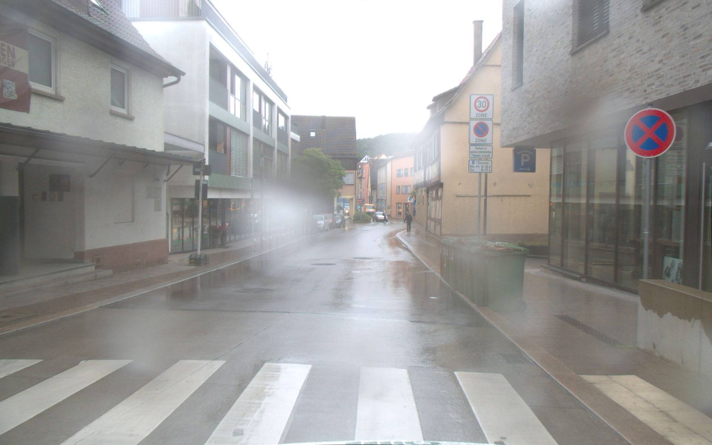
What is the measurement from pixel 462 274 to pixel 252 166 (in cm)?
2256

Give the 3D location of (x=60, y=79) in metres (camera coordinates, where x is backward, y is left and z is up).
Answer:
(-13.48, 6.79, 2.99)

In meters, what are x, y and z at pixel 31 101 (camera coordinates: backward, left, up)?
(-12.43, 6.87, 2.33)

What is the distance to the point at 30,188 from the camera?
14419mm

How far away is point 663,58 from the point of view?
987 cm

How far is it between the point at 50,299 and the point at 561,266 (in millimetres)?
12500

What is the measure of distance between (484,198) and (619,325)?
21.4 meters

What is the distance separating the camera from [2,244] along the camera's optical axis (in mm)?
13757

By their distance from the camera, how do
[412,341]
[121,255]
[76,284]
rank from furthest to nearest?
[121,255] → [76,284] → [412,341]

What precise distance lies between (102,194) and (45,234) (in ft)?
5.39

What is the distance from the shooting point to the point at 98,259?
14962 mm

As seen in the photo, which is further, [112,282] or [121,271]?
[121,271]

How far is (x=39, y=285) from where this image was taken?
12.3 metres

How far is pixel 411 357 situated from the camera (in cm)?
704

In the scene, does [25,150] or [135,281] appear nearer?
[25,150]

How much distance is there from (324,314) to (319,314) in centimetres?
37

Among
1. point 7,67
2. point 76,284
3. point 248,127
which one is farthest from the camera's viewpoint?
point 248,127

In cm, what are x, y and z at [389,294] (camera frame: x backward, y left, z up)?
(-1271, -59, -152)

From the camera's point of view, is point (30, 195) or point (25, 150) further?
point (30, 195)

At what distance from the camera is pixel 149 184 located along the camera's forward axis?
1793 centimetres

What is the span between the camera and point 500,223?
30246 mm

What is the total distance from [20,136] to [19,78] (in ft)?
9.35

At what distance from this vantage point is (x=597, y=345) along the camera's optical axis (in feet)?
25.4
